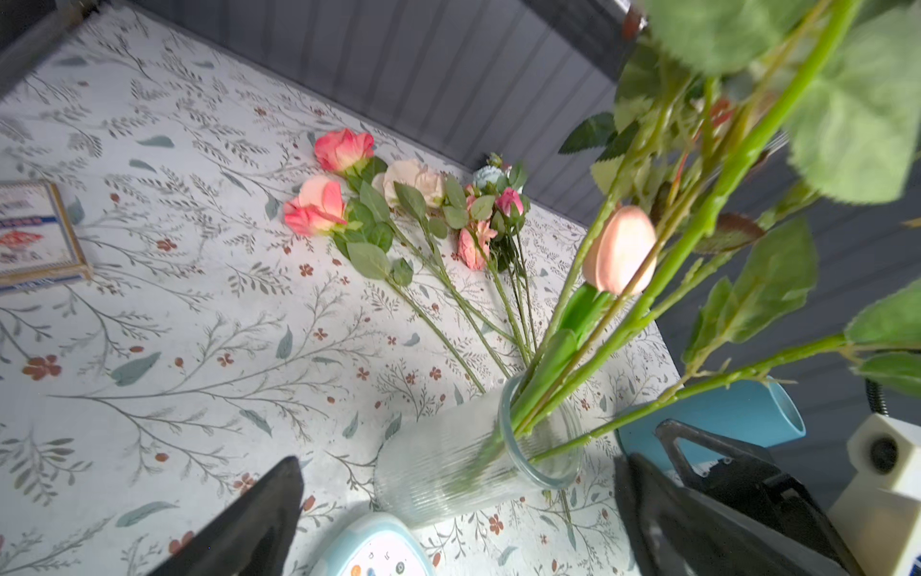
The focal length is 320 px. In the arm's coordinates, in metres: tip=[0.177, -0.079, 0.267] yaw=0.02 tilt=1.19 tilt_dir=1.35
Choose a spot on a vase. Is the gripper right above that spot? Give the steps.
Vase: at (452, 464)
Where the gripper would land: (301, 529)
Offset right in the picture: about 0.076 m
Offset up in the picture: about 0.031 m
Picture right, in the arm's axes = (cos(yaw), sin(yaw)) = (cos(0.02), sin(0.02)) = (1.000, 0.020)
Picture up, in the arm's axes = (-sin(yaw), cos(yaw)) = (-0.020, 1.000)
Move = offset right * picture right + offset up * picture up = 0.076 * (1.000, 0.020) + 0.031 * (-0.020, 1.000) = (0.075, 0.033) m
New position = tip + move = (0.177, -0.079) + (0.075, 0.033) = (0.252, -0.046) m
Length of the move = sqrt(0.075^2 + 0.033^2) = 0.082 m
Lined up (within 0.02 m)? 0.082 >= 0.02, so no
